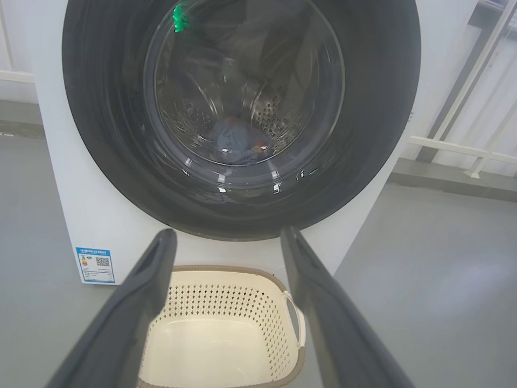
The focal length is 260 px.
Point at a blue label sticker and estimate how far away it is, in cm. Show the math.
Position in the image: (93, 259)
Edges: (79, 265), (111, 265)
Apparent size = 111 − 79 = 32 px
Actual size ≈ 6.6 cm
Distance from the camera = focal length × actual size ÷ apparent size = 260 × 6.6 ÷ 32 = 53.6 cm
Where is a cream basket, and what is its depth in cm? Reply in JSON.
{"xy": [223, 344], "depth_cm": 52.5}
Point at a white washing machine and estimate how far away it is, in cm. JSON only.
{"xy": [158, 122], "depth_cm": 40.2}
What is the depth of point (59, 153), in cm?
39.5
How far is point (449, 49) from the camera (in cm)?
36.3
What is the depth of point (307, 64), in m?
0.373
